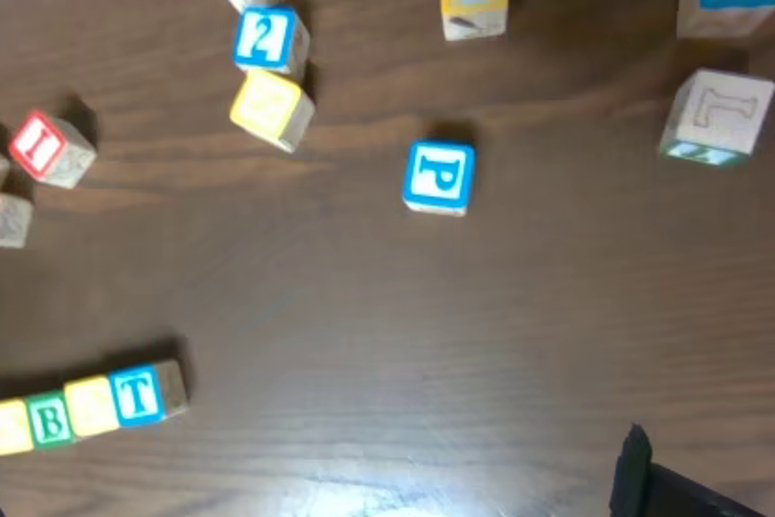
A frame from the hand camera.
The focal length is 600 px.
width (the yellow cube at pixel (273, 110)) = 40 mm.
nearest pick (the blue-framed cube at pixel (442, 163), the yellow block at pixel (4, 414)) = The blue-framed cube.
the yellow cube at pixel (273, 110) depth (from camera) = 309 mm.
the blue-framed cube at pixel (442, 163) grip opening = 30 mm.
